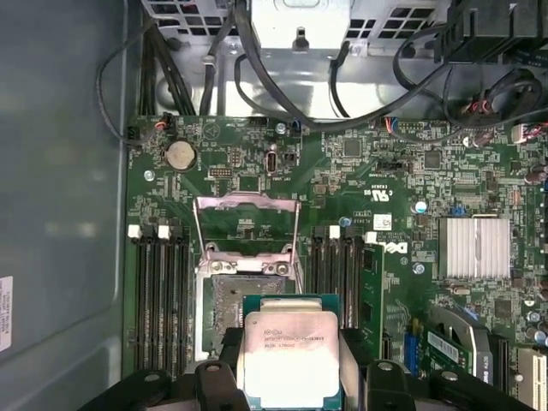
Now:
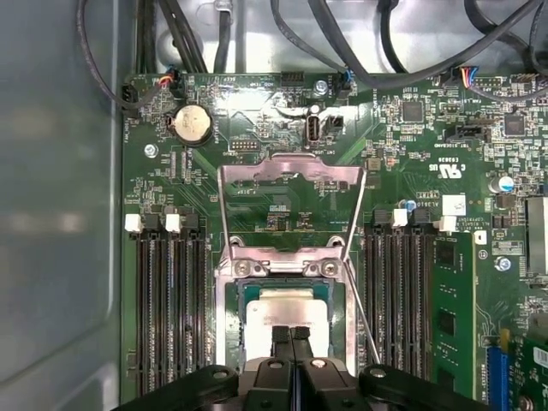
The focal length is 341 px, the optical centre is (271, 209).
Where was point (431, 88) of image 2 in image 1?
[368, 130]
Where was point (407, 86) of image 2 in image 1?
[348, 129]
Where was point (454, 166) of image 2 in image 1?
[383, 192]
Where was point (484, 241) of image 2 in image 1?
[405, 251]
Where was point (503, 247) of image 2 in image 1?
[419, 256]
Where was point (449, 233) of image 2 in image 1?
[371, 244]
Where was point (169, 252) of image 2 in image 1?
[161, 253]
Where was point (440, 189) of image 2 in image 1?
[372, 209]
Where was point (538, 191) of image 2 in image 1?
[448, 212]
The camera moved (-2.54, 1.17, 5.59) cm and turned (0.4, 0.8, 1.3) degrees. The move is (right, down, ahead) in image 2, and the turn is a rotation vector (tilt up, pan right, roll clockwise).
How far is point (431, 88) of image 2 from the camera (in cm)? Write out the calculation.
Match in image 1: (368, 130)
Lens distortion: small
Without the rotation = (368, 130) rotated by (-0.4, -0.8, -1.3) degrees = (361, 131)
Shift in x = 361 − 431 = -70 px
Pixels from centre = 361 − 271 = 90 px
Depth = (focal length × move right − pixels from centre × move ahead) ÷ shift = (341 × (-2.54) − 90 × 5.59) ÷ (-70) = (-866.14 − 503.1) ÷ (-70) = -1369.24 ÷ (-70) = 19.6 cm
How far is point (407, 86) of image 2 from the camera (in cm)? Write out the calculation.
Match in image 1: (348, 129)
Lens distortion: small
Without the rotation = (348, 129) rotated by (-0.4, -0.8, -1.3) degrees = (341, 130)
Shift in x = 341 − 407 = -66 px
Pixels from centre = 341 − 271 = 70 px
Depth = (focal length × move right − pixels from centre × move ahead) ÷ shift = (341 × (-2.54) − 70 × 5.59) ÷ (-66) = (-866.14 − 391.3) ÷ (-66) = -1257.44 ÷ (-66) = 19.1 cm
